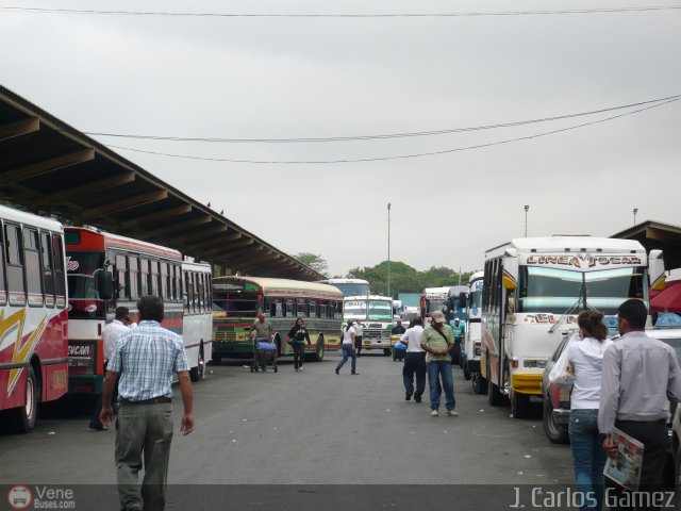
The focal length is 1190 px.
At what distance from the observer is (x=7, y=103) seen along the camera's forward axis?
66.2 feet

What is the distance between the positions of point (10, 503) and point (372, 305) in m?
50.1

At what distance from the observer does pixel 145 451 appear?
8.97 metres

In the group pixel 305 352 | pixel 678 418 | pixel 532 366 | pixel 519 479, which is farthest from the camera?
pixel 305 352

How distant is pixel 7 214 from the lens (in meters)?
16.8

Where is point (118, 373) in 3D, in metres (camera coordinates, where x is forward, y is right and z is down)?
(9.12, -1.70, 0.90)

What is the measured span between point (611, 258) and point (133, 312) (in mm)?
9088

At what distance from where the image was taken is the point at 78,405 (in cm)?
2344

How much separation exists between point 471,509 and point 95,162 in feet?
59.5

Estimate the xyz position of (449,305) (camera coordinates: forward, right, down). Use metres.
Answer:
(37.25, 3.42, 1.55)

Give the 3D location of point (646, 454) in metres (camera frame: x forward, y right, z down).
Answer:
(8.44, 2.17, 1.41)

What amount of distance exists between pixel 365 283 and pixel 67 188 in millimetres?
43439

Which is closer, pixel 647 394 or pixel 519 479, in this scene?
pixel 647 394

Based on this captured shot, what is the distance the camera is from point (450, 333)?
2195 cm

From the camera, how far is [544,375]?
1697cm

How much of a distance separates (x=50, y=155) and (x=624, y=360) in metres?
19.0

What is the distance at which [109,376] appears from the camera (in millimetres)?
9273

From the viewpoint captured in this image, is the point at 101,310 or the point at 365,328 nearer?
the point at 101,310

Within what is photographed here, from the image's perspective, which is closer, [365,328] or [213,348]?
[213,348]

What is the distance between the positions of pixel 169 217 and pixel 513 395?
774 inches

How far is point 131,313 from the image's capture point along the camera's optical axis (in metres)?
22.8

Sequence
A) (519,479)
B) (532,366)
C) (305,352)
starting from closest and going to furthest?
(519,479), (532,366), (305,352)

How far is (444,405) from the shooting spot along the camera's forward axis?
77.9 ft
